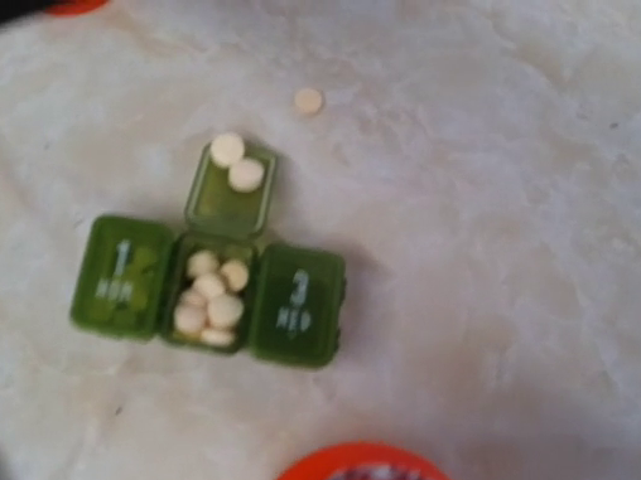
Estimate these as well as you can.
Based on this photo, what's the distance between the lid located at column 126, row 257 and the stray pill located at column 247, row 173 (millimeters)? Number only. 55
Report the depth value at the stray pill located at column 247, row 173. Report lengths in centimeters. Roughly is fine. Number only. 23
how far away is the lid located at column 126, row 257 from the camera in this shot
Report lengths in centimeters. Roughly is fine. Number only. 21
